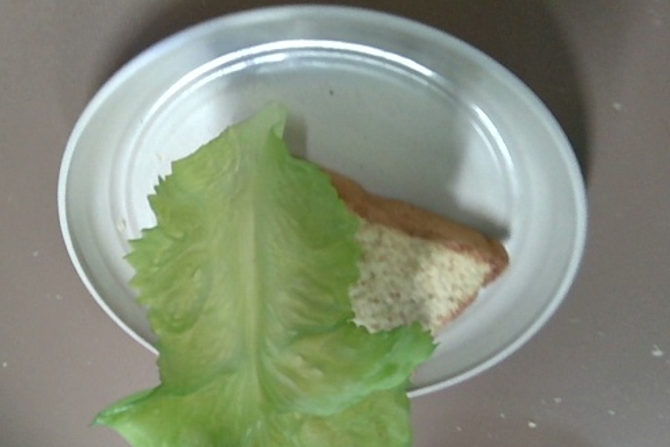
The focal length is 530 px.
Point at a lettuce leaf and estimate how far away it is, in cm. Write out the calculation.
Position in the image: (273, 380)
Edge pixels: (138, 239), (406, 386)
Size in the image = √((406 − 138)² + (386 − 239)²) = 306 px
Physical size ≈ 9.9 cm
Depth = focal length × physical size / size in the image = 530 × 9.9 / 306 = 17.1 cm
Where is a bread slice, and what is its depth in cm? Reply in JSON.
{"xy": [428, 265], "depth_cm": 20.5}
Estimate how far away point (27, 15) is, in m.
0.178
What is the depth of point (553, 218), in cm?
18.7
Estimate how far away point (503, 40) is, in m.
0.162
